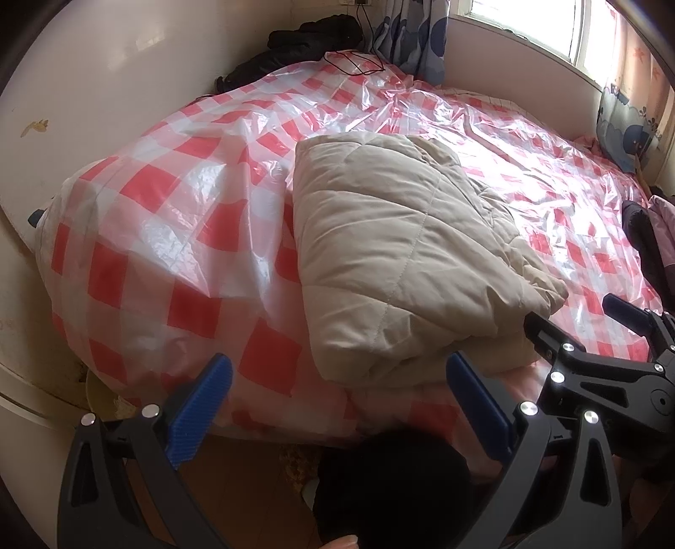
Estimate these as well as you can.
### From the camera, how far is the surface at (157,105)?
approx. 42.5 cm

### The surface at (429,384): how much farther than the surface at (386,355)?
approx. 6.7 cm

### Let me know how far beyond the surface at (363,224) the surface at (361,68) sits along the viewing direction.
approx. 47.1 cm

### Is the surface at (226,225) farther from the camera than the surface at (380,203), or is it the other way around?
the surface at (226,225)

